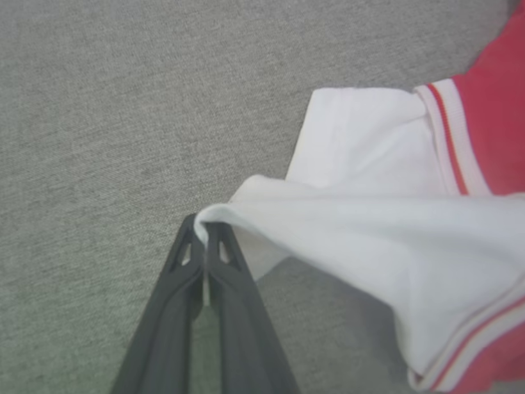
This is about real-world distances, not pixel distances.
The direct distance between the spot at pixel (144, 23) and the spot at pixel (491, 90) works out to 181 mm.
Judging by eye, the spot at pixel (144, 23) is 170 mm from the camera.
Along the camera's viewing axis, the spot at pixel (278, 173) is 135 mm out.
The camera is separated from the spot at pixel (56, 132) by 137 mm.
